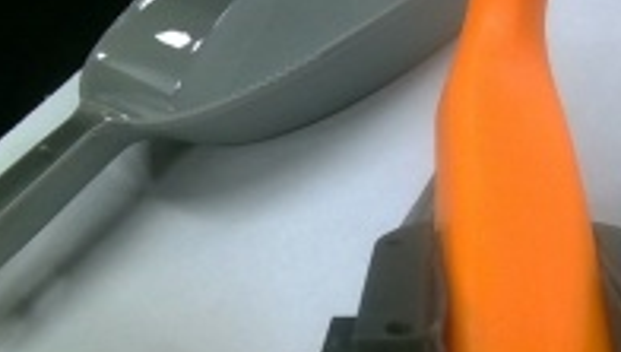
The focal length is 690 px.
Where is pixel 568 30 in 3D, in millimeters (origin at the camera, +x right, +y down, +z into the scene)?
(80, -46, 207)

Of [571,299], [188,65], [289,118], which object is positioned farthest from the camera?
[188,65]

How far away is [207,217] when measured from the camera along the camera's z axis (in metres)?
0.251

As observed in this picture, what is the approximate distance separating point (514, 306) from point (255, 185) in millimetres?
175

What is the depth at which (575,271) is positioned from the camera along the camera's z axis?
3.21 inches

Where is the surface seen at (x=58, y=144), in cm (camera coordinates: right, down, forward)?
(-8.8, -1.0, 27.0)

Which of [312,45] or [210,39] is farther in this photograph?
[210,39]

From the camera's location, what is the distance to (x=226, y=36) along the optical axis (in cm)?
34.4

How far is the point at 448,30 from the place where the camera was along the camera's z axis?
236mm

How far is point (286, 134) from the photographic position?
0.259 m

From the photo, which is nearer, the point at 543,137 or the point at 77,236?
the point at 543,137

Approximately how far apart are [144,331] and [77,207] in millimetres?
103

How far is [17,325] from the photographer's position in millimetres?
276

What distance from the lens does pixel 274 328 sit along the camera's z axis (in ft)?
0.635

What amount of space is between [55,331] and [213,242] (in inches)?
2.66

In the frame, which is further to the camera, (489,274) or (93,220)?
(93,220)

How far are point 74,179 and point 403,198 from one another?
0.125 meters

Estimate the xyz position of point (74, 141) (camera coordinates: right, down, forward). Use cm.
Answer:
(-8.1, -1.1, 26.6)

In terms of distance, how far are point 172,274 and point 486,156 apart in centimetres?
16.7

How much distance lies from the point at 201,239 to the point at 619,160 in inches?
5.57

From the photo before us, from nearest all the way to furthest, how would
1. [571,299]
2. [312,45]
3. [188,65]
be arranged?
[571,299]
[312,45]
[188,65]

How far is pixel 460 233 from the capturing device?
87mm

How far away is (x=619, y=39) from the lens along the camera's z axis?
19.1 cm
